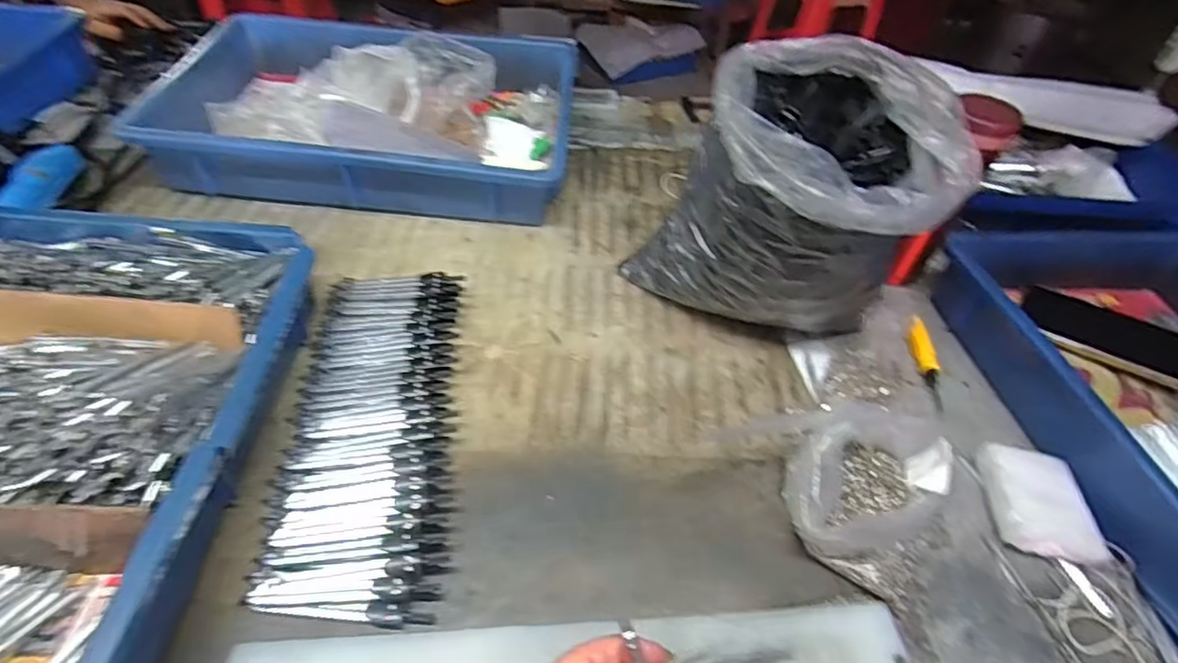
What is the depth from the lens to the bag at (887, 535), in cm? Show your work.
Edge pixels: (879, 406), (880, 599)
True size across the line of sight ≈ 14.4 cm
Apparent size = √((880 - 879)² + (599 - 406)²) = 193 px
Focal length ≈ 580 px
Distance from the camera = focal length · true size / apparent size = 580 · 14.4 / 193 = 43.3 cm
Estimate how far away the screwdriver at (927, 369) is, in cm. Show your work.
Edge pixels: (910, 324), (942, 409)
True size across the line of sight ≈ 8.5 cm
Apparent size = √((942 - 910)² + (409 - 324)²) = 91 px
Distance from the camera = focal length · true size / apparent size = 580 · 8.5 / 91 = 54.2 cm
